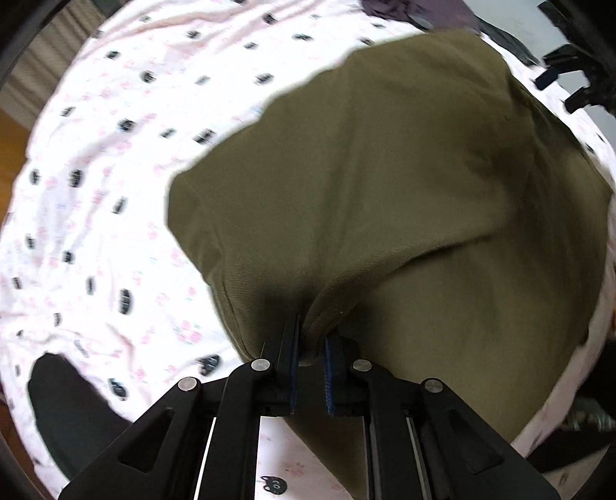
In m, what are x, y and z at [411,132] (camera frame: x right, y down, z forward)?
(0.097, -0.117, 0.183)

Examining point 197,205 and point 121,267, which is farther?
point 121,267

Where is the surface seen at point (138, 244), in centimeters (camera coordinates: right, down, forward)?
(-23.5, -1.7, 26.2)

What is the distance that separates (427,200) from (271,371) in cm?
16.4

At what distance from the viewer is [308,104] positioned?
8.11 inches

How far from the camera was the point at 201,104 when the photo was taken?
0.311 meters

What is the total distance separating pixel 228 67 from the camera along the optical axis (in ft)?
1.077

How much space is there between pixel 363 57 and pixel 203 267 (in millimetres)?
329

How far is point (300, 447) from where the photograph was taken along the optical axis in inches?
6.81

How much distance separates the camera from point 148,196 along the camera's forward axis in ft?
0.914

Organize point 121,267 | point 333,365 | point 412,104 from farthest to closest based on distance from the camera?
point 121,267 > point 412,104 > point 333,365

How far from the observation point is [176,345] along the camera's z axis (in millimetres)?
216

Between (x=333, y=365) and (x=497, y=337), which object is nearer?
(x=333, y=365)

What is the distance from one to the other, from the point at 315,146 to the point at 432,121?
0.129m

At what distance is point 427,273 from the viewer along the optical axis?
6.75 inches

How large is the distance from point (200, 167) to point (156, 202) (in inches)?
4.94

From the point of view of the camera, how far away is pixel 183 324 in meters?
0.222

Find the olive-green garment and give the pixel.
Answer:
[385, 184]

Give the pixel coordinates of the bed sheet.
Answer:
[96,199]
